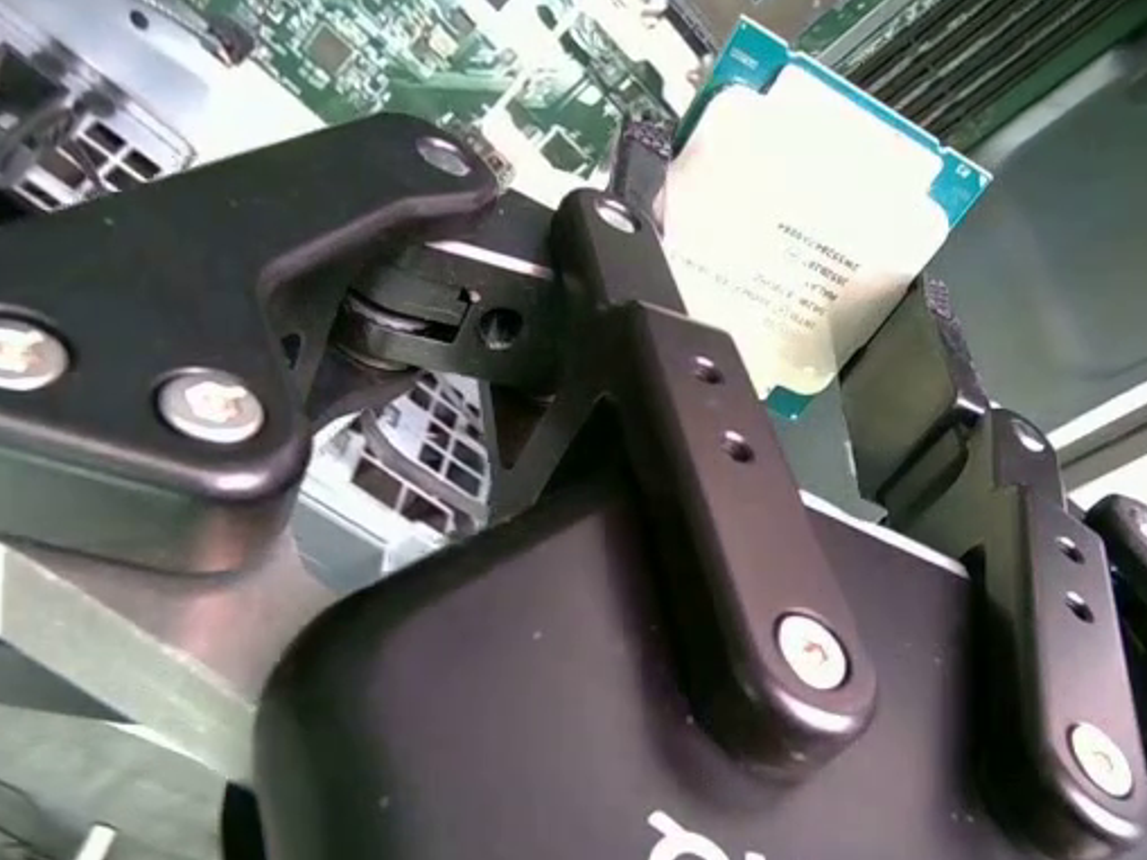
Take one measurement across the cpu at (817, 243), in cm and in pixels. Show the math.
Actual size ≈ 4.0 cm
Opposite edges: (678, 153), (900, 297)
Size in the image = √((900 - 678)² + (297 - 153)²) = 265 px
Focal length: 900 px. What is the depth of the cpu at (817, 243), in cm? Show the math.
Distance from the camera = focal length · actual size / size in the image = 900 · 4.0 / 265 = 13.6 cm
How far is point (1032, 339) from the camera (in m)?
0.235
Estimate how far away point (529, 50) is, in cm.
28.3
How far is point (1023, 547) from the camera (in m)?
0.087
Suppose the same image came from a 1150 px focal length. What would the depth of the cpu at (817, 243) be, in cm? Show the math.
Distance from the camera = focal length · actual size / size in the image = 1150 · 4.0 / 265 = 17.4 cm
